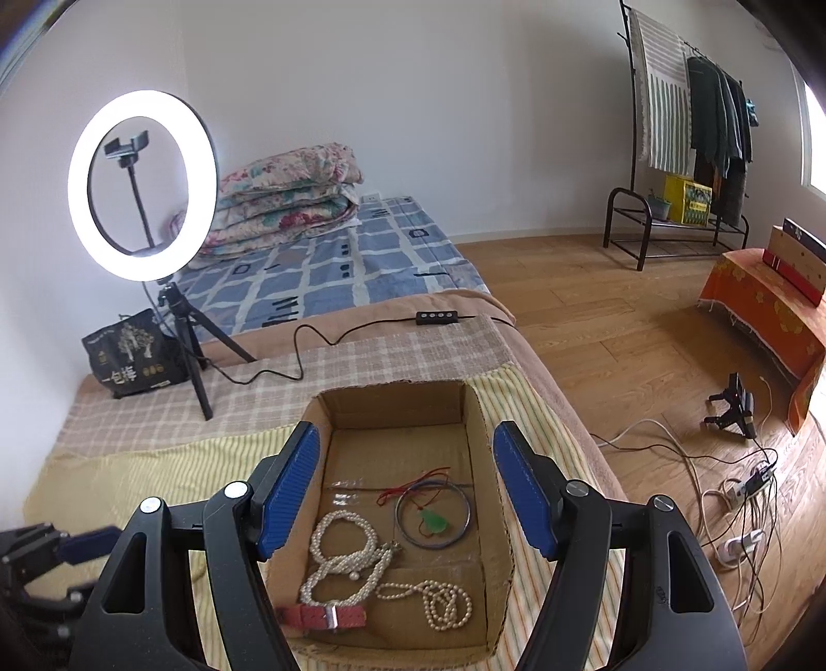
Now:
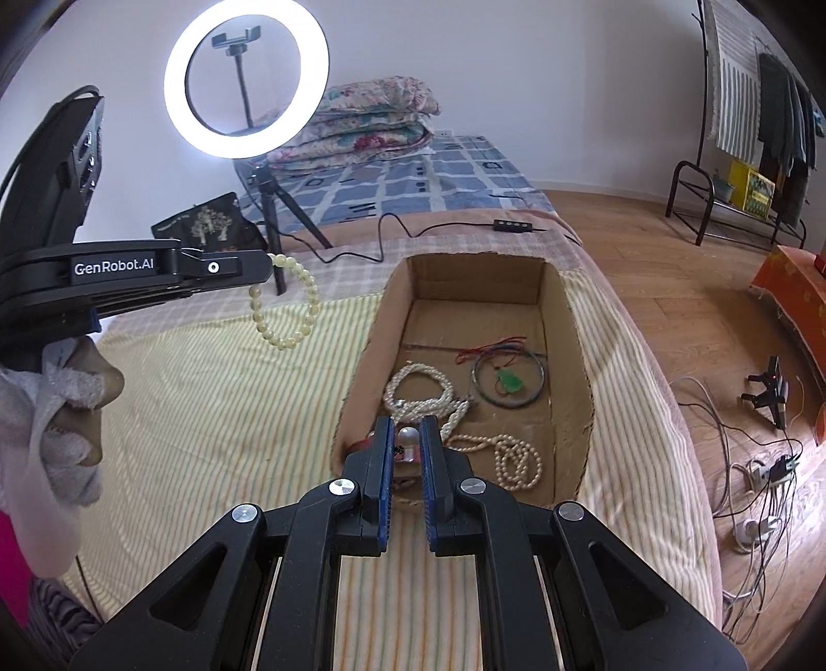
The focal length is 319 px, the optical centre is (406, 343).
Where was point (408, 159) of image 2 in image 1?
[334, 234]
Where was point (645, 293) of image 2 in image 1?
[589, 338]
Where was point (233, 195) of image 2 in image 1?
[150, 311]
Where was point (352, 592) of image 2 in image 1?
out of view
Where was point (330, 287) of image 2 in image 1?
[252, 414]
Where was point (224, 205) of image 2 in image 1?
[143, 322]
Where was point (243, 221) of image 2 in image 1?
[164, 338]
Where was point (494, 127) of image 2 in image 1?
[421, 185]
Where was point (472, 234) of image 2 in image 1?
[393, 334]
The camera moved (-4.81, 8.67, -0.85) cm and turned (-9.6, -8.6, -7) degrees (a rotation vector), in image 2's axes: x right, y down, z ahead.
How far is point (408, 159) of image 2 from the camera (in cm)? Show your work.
Same point in image 1: (334, 234)
Lens distortion: too large to triangulate
Estimated depth ~ 99.2 cm
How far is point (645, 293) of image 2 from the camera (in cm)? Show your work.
Same point in image 1: (589, 338)
Lens distortion: too large to triangulate
Estimated depth ~ 83.6 cm
